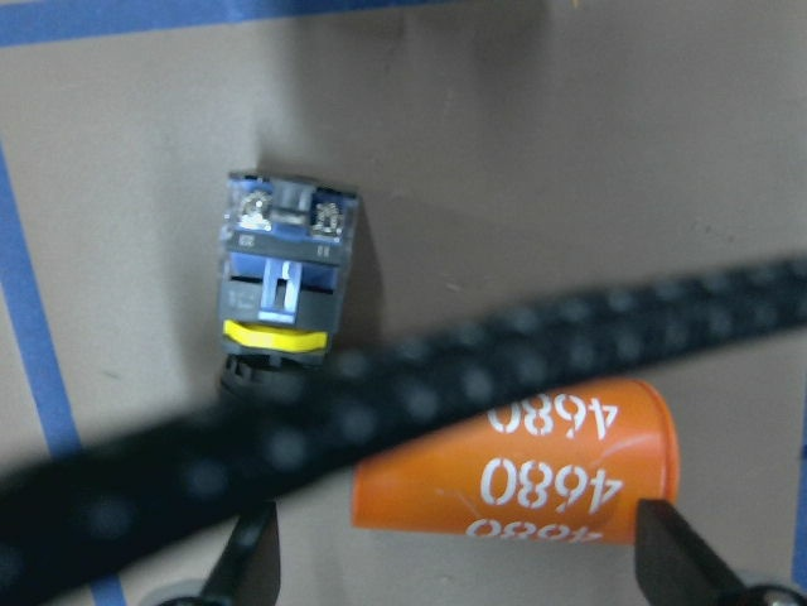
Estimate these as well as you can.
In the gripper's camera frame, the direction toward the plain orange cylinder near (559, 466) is up.
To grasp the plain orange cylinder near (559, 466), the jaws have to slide right.
